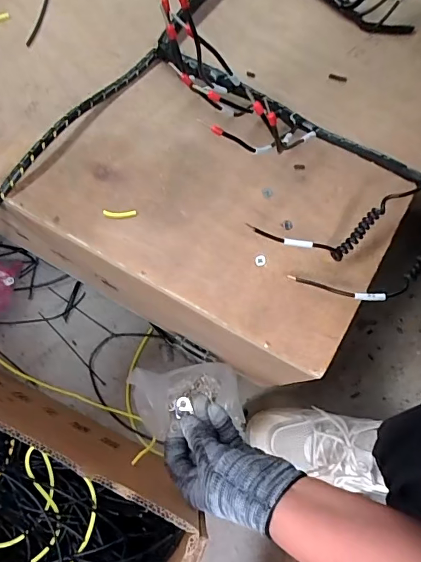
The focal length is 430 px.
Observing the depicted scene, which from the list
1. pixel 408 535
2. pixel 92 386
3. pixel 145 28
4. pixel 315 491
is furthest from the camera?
pixel 92 386

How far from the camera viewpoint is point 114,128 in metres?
0.366

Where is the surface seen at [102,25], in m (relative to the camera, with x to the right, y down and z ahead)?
(-0.100, -0.235, 0.394)

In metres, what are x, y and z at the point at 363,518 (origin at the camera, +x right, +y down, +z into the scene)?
(0.110, 0.172, 0.317)

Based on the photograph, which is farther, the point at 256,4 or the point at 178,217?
the point at 256,4

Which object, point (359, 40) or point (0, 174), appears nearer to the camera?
point (0, 174)

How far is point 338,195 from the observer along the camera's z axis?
35.3 cm

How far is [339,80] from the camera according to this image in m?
0.384

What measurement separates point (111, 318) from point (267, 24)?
415mm

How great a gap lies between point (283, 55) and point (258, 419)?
415 mm

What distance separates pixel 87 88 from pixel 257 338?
261mm

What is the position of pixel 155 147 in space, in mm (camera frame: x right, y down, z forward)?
(-47, -112, 361)

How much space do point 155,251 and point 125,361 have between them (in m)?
0.313

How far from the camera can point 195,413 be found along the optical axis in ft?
1.406

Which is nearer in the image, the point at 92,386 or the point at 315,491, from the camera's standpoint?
the point at 315,491

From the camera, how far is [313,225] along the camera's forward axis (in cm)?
34.8

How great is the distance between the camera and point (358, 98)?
381 millimetres

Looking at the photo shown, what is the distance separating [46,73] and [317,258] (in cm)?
28.4

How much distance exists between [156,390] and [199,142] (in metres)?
0.254

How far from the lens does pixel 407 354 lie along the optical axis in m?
0.625

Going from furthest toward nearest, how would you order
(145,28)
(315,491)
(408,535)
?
1. (145,28)
2. (315,491)
3. (408,535)

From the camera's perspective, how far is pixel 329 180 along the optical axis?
0.359 m

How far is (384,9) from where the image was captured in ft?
1.277
